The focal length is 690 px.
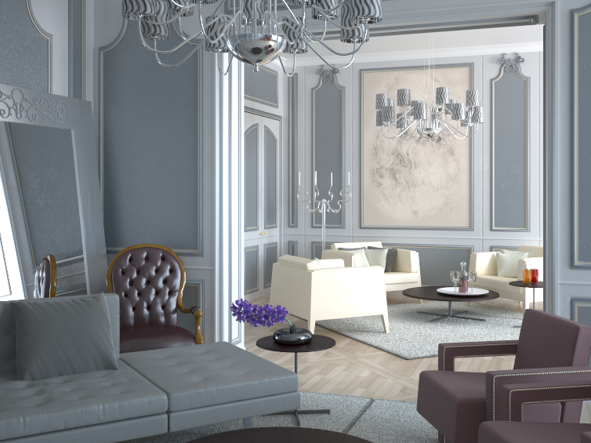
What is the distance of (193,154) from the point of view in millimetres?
4640

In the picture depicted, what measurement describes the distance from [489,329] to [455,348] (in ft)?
9.23

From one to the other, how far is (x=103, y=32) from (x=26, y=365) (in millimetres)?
2686

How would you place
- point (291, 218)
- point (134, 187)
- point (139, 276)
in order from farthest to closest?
point (291, 218) > point (134, 187) > point (139, 276)

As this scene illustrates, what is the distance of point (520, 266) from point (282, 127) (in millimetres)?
3343

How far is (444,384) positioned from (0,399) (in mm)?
1764

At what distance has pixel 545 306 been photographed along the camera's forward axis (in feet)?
12.9

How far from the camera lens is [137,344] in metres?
4.07

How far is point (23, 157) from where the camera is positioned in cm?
416

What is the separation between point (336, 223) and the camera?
8119 millimetres

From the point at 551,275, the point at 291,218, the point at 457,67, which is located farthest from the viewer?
the point at 291,218

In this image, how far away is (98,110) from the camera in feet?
16.1

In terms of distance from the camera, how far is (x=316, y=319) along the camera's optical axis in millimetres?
5457

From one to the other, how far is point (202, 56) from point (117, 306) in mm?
1936

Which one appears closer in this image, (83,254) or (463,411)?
(463,411)

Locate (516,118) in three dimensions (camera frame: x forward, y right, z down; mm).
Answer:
(7364, 2377, -1102)

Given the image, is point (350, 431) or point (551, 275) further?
point (551, 275)

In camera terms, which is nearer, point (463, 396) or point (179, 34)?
point (463, 396)

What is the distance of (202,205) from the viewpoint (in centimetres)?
463

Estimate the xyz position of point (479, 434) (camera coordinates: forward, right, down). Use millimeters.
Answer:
(2459, 646, 748)

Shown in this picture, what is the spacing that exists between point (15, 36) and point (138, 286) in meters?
1.69

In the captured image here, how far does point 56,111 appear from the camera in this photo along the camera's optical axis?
14.6ft

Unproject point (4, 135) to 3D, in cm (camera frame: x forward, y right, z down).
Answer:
(403, -168, -50)
